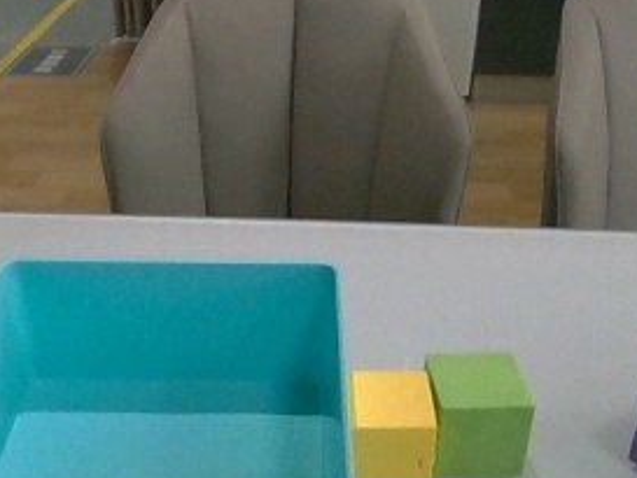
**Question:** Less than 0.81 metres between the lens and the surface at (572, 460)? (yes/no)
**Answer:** yes

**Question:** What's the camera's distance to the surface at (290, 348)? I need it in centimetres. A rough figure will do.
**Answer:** 68 centimetres

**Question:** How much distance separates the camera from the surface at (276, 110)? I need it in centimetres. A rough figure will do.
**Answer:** 122 centimetres

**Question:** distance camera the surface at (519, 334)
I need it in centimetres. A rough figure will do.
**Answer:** 78 centimetres

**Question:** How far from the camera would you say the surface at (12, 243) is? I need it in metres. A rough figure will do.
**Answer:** 0.92 metres

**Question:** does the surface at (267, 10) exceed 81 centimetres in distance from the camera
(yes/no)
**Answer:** yes

